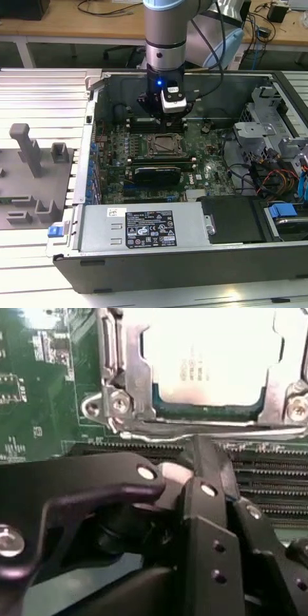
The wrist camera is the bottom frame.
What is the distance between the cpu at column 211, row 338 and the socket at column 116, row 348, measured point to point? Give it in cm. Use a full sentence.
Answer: As the crow flies, the cpu at column 211, row 338 to the socket at column 116, row 348 is 3.6 cm.
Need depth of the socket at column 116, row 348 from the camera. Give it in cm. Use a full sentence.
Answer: The estimated depth of the socket at column 116, row 348 from the camera is 15.9 cm.
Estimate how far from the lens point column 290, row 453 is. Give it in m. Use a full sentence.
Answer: The range from the camera to point column 290, row 453 is 0.176 m.
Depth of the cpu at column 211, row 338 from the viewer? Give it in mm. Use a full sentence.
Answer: From the lens, the cpu at column 211, row 338 is about 151 mm away.
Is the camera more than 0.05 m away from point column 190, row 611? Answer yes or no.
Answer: yes
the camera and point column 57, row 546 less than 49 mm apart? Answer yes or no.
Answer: no
